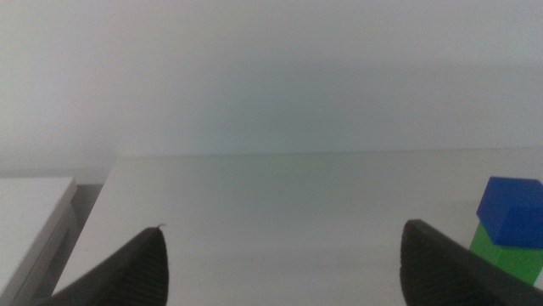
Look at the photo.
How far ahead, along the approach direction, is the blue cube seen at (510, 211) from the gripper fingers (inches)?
Around 8.6in forward.
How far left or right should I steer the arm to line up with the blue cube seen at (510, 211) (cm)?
Something like 22.1cm right.
